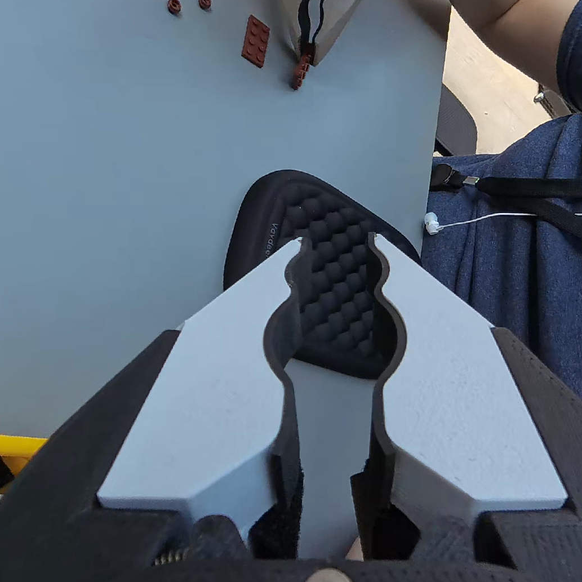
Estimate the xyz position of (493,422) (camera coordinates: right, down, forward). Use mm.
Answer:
(34, 22, 72)

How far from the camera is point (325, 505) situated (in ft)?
1.056

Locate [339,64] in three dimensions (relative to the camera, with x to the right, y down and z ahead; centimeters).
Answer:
(4.3, -18.7, 36.9)

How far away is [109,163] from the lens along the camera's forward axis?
0.254 m

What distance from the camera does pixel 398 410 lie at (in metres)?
0.076

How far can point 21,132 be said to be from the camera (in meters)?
0.231

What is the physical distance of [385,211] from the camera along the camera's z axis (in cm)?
39.0

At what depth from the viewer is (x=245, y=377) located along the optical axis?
0.280 ft

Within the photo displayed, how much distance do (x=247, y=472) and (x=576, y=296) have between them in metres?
0.333

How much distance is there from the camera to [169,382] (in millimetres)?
86

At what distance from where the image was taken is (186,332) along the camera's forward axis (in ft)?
0.321

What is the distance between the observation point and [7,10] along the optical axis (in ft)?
0.759

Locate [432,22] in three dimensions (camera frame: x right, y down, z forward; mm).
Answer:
(153, -285, 461)

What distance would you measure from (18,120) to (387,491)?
24.0 cm
